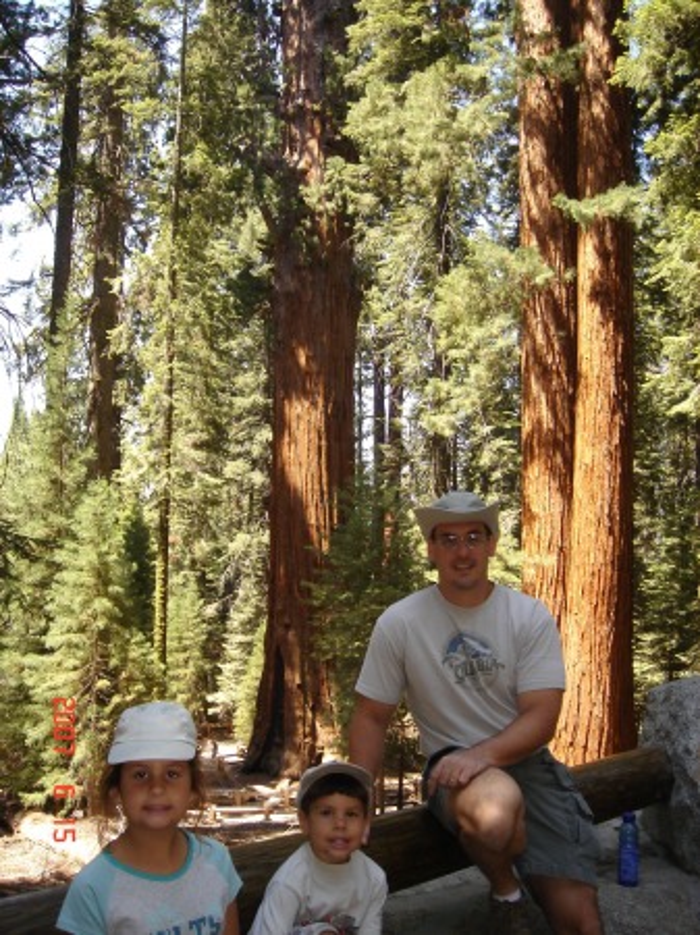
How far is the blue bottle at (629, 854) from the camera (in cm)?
459.4
